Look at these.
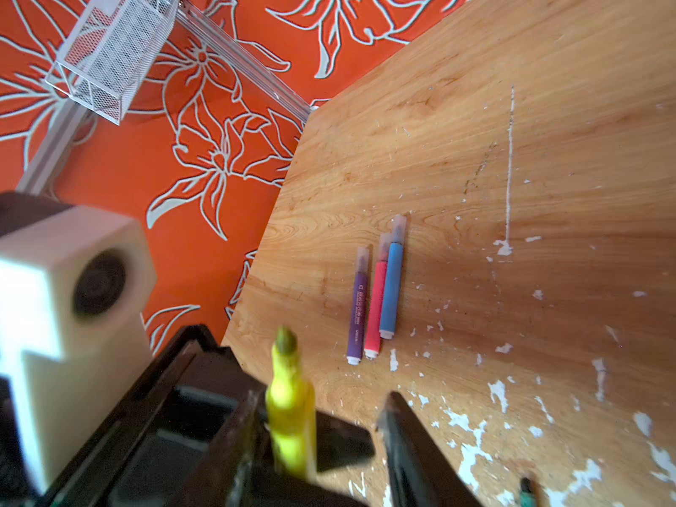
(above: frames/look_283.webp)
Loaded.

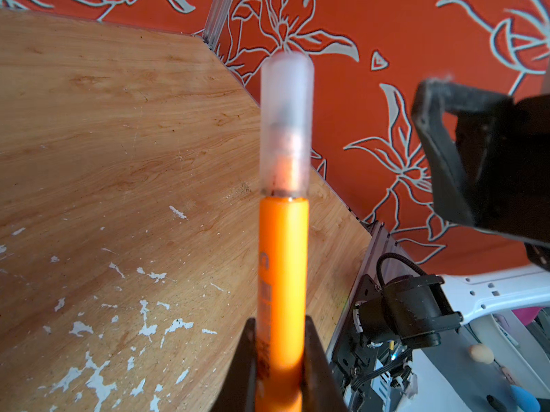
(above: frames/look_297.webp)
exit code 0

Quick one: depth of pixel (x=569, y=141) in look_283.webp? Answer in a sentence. It's roughly 24.2 cm from the lens.
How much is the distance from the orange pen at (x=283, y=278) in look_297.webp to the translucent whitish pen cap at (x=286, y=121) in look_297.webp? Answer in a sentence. I get 4.0 cm.
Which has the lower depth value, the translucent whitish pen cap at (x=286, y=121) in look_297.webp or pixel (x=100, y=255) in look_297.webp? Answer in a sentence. The translucent whitish pen cap at (x=286, y=121) in look_297.webp is closer to the camera.
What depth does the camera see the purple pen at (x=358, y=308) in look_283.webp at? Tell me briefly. Maybe 33.9 cm.
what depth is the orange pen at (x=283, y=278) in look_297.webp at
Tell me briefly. Around 6.6 cm.
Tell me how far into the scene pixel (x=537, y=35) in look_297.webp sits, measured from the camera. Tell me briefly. Maybe 38.8 cm.
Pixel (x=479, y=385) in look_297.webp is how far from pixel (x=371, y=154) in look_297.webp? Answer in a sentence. I'd say 54.0 cm.
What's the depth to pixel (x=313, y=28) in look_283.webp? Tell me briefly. Maybe 57.1 cm.
